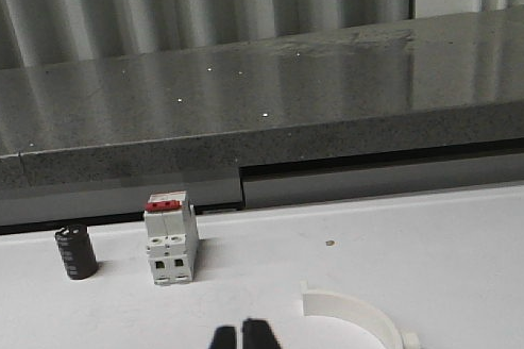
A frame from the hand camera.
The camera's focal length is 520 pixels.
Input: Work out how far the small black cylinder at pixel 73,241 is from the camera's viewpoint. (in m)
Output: 0.489 meters
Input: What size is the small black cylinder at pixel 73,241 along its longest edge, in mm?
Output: 53 millimeters
